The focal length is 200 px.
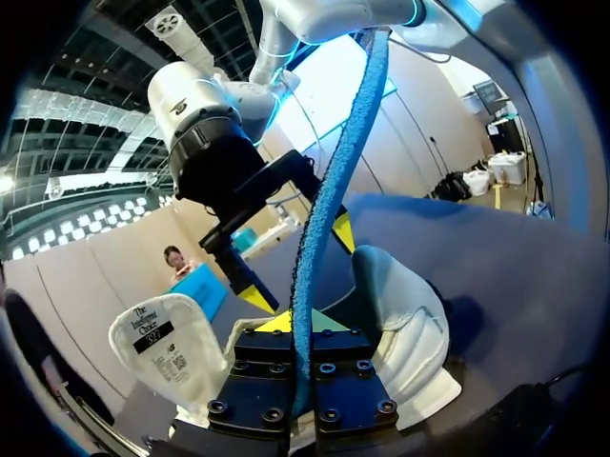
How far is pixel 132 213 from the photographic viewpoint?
4.385 meters

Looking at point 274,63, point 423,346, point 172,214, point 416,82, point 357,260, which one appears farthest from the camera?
point 172,214

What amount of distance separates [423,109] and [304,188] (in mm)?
2438

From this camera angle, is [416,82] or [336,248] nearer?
[336,248]

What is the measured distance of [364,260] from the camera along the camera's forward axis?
0.102 metres

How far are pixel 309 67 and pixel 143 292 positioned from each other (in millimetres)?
2743

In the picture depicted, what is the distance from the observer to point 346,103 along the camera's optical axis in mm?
1315

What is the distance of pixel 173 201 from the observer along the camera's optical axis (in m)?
2.436

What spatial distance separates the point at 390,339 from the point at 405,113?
95.09 inches

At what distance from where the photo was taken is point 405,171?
1.957 metres

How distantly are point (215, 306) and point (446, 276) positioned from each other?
1.999 feet

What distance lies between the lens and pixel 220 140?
13.6 cm

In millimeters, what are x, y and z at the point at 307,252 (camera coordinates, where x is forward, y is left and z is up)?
(71, -1, -7)

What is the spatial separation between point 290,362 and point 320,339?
0.054ft

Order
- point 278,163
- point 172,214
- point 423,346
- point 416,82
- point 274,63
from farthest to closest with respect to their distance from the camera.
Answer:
point 172,214, point 416,82, point 274,63, point 278,163, point 423,346

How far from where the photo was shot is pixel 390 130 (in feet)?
6.020

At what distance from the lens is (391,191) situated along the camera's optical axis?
2055 millimetres

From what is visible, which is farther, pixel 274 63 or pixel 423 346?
pixel 274 63

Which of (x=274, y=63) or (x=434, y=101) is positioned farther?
(x=434, y=101)

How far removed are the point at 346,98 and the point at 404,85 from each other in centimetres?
107.2

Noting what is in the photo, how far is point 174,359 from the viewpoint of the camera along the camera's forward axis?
101 mm

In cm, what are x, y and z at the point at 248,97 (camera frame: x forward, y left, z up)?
(25.3, 8.6, 21.0)

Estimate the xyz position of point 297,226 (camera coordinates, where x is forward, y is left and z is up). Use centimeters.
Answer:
(191.5, 5.4, 6.7)
